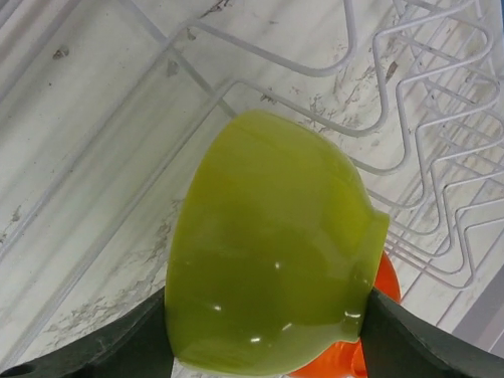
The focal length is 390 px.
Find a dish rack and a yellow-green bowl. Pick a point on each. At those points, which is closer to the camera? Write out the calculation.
Dish rack: at (66, 209), depth ≈ 17.7 cm
Yellow-green bowl: at (280, 232), depth ≈ 11.4 cm
Compare the depths: 11.4 < 17.7
Closer: yellow-green bowl
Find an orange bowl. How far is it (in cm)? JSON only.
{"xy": [340, 362], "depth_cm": 22.7}
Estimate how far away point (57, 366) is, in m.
0.076
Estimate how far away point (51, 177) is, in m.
0.168
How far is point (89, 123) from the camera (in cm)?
16.8
